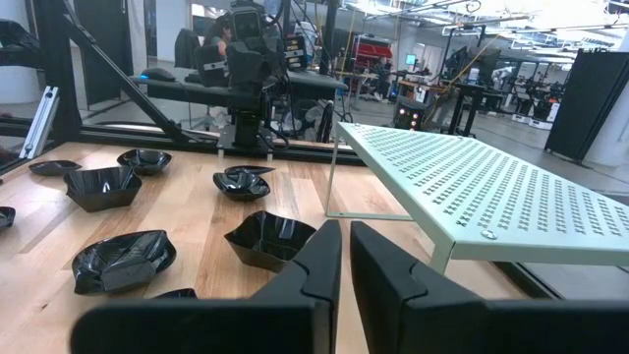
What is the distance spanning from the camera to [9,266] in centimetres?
31.5

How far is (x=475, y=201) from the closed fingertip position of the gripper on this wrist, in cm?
18.3

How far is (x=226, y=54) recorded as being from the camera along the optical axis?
1.627 ft

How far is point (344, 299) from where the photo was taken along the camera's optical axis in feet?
1.126

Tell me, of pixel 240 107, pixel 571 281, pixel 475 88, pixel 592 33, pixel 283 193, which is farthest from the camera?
pixel 592 33

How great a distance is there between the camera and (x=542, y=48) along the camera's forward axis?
14.580 feet

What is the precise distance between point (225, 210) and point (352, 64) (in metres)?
3.997

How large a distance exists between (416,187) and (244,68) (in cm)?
35.6

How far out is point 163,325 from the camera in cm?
3.6

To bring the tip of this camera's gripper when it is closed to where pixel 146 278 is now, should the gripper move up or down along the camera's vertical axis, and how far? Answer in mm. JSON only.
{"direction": "down", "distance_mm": 74}

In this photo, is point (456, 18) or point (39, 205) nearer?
point (39, 205)

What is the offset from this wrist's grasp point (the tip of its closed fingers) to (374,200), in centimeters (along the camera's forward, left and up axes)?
(49.8, -10.2, -1.5)

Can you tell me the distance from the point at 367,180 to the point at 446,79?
13.731ft

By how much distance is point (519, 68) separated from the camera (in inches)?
177.84

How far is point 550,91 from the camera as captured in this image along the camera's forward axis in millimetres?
4426

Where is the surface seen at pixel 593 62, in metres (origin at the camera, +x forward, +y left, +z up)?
(3.991, -3.506, 1.515)

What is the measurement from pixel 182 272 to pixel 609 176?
5036 mm

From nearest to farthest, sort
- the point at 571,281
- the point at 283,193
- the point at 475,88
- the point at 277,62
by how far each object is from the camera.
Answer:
the point at 571,281 → the point at 277,62 → the point at 283,193 → the point at 475,88

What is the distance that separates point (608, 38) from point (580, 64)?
2.137ft

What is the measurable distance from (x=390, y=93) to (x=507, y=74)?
1.783 m

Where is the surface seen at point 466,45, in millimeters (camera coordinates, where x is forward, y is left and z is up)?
(4431, -2112, 1911)

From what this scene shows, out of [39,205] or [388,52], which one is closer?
[39,205]

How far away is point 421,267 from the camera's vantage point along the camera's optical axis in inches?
2.81

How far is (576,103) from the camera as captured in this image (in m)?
4.146

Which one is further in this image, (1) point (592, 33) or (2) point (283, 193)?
(1) point (592, 33)

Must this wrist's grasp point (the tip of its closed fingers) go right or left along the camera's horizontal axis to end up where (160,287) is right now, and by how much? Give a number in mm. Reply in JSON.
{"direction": "left", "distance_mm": 167}

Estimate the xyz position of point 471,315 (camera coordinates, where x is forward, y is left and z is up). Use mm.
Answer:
(38, -19, -16)
